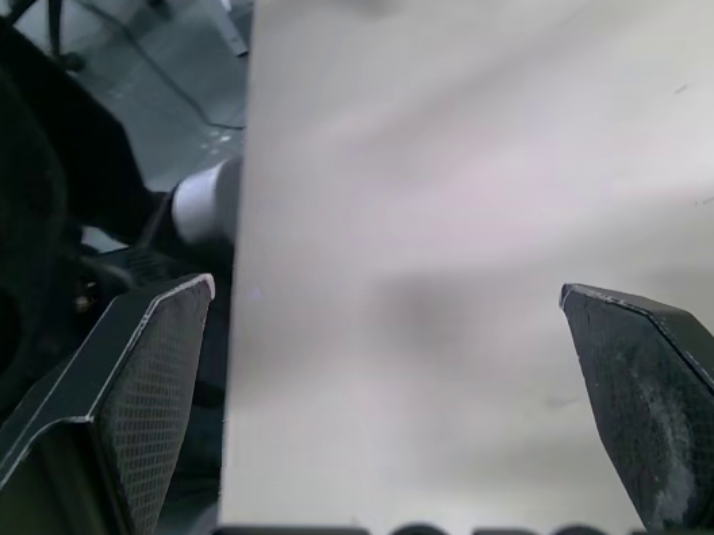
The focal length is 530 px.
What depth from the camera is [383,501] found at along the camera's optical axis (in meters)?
0.13

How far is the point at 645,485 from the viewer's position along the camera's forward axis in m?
0.07

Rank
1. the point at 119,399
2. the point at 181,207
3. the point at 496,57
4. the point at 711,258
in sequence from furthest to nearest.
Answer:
the point at 181,207, the point at 496,57, the point at 711,258, the point at 119,399

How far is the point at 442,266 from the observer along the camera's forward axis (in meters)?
0.15

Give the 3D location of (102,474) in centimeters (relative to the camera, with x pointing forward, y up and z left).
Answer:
(6.1, -2.4, 3.0)

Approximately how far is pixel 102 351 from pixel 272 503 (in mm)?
94

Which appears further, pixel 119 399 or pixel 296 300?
pixel 296 300

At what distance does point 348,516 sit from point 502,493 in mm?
40

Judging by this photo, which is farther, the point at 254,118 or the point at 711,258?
the point at 254,118

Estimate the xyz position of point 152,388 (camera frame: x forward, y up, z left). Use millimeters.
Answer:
(73, -17, 29)

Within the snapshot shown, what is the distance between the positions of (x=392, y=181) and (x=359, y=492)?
0.09m

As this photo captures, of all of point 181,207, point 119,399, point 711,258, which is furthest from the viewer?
point 181,207

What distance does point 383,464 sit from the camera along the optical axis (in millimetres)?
133

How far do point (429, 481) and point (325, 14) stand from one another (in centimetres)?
18.2

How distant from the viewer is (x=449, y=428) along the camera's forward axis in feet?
0.43

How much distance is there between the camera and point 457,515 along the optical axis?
0.396 ft

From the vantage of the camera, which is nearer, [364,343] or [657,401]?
[657,401]

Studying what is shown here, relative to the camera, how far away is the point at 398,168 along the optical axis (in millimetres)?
170

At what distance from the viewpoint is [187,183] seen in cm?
44.3

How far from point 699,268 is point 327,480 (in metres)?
0.10

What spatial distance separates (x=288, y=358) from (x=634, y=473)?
0.10m

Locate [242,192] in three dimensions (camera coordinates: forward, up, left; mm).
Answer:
(197, 28, 42)

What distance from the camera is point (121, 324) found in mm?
72
